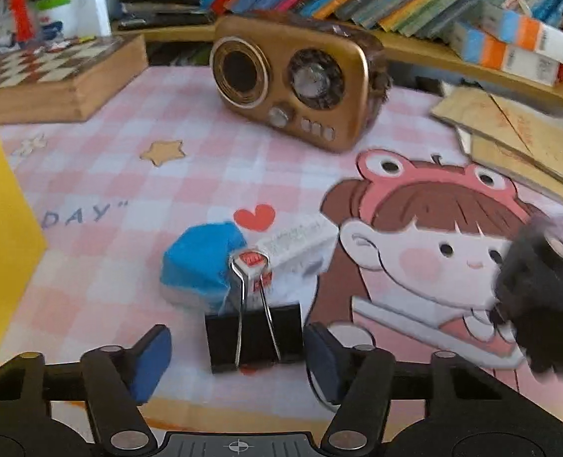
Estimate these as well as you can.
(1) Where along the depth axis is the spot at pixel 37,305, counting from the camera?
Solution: About 6.6 in from the camera.
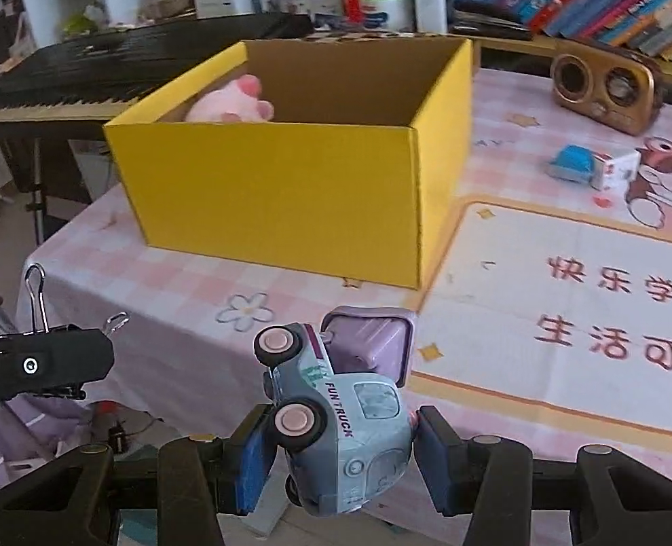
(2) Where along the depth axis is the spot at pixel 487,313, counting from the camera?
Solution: About 12.5 in from the camera.
